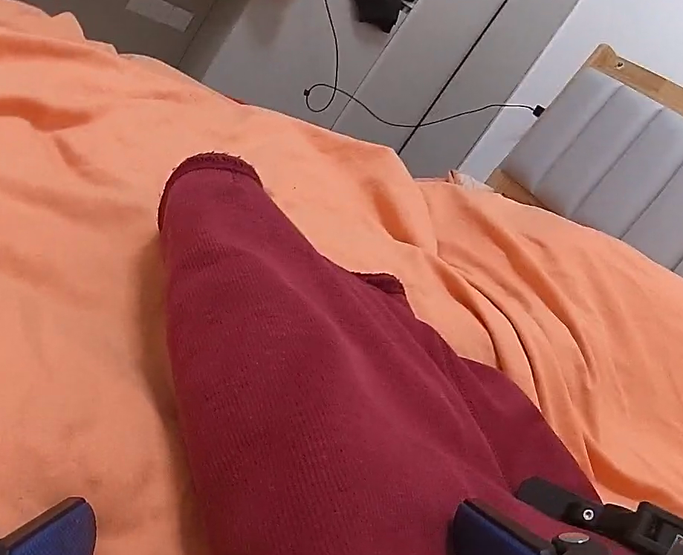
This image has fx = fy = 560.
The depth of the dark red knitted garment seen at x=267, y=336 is 164 mm.
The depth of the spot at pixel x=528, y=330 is 437 mm.
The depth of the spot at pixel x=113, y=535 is 123 mm.
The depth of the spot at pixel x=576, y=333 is 492 mm.
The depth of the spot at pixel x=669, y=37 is 1478 mm.
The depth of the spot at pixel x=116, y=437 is 150 mm.
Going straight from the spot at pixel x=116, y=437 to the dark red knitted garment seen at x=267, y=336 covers 54 mm.
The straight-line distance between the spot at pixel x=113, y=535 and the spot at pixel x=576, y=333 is 463 mm.
